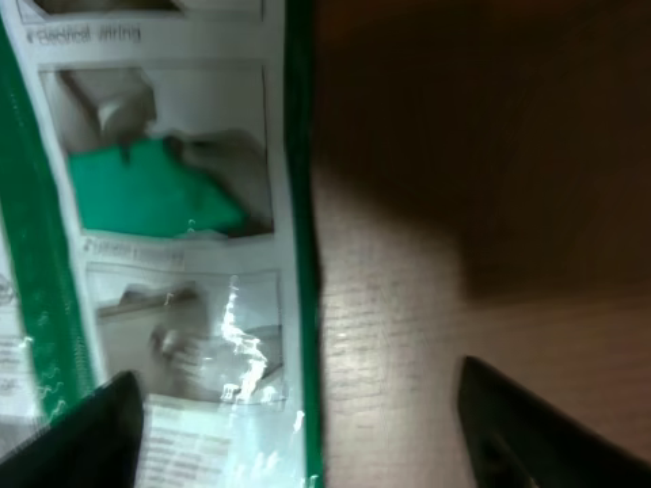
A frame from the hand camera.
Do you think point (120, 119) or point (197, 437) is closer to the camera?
Point (120, 119) is nearer.

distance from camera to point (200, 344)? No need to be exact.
Roughly 11 centimeters from the viewpoint.

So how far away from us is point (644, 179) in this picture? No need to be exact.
Depth: 10 centimeters.

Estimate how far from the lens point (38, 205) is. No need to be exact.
11 centimeters, roughly.

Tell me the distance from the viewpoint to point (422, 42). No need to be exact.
The camera is 10 centimeters from point (422, 42).

